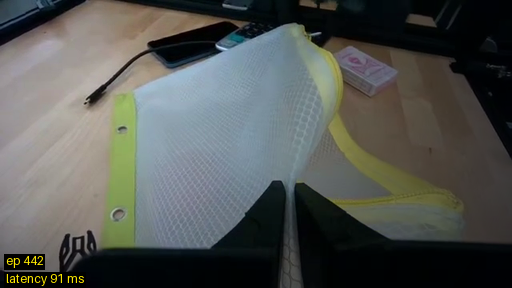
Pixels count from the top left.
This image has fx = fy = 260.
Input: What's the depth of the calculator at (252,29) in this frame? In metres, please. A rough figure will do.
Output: 0.43
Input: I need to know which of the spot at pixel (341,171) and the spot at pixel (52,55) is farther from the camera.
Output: spot at pixel (52,55)
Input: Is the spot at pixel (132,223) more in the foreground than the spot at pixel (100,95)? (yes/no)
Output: yes
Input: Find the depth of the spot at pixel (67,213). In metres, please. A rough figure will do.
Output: 0.23
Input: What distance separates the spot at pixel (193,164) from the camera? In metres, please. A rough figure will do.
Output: 0.22
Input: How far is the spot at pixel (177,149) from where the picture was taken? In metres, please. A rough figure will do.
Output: 0.24
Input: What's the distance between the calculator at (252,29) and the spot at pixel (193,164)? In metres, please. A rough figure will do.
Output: 0.30
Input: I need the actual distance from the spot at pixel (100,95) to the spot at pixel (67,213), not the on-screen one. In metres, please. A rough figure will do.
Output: 0.17
